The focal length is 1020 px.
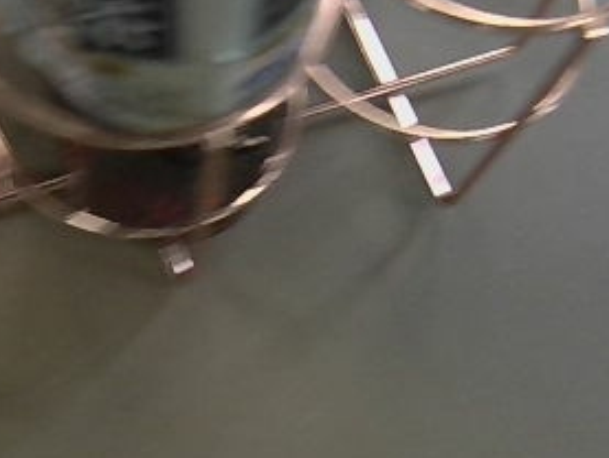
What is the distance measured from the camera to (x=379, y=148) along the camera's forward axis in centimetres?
34.9

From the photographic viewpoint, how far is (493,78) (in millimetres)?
367

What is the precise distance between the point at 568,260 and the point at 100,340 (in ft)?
0.51

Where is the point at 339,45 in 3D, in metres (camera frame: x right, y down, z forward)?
(0.011, -0.063, 0.363)

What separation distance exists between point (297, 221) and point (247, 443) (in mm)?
75

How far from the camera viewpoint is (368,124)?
0.35m

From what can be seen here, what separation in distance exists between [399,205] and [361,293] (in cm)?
3.4

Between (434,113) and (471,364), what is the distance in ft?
0.28

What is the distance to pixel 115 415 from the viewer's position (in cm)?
30.0

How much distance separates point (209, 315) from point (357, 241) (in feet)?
0.18

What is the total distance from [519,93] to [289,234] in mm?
97

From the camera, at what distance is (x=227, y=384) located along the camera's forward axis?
31.0cm

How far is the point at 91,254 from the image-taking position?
31.8cm

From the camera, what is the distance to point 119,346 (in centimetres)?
30.8

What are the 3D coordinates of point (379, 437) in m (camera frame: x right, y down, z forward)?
(0.023, 0.064, 0.313)

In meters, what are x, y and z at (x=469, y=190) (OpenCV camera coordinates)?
(0.054, -0.012, 0.350)

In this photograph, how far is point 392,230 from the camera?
13.36 inches

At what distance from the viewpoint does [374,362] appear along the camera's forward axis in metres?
0.32
